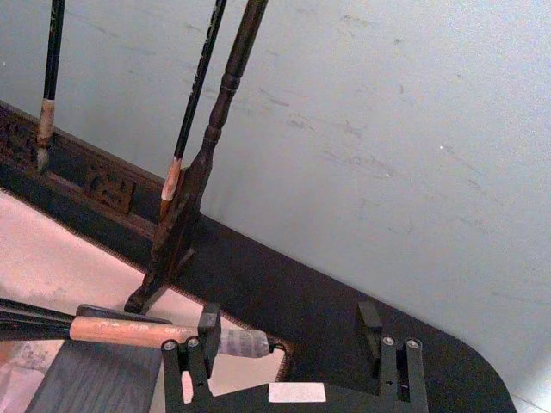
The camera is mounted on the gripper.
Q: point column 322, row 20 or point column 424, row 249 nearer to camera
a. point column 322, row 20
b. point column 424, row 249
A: a
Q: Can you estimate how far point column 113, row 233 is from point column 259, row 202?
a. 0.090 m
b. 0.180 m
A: b
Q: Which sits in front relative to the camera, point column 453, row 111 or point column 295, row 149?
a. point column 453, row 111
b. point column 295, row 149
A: a
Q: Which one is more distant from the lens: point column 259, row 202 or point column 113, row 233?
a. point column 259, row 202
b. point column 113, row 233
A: a
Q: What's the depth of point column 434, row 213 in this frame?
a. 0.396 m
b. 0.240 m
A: a
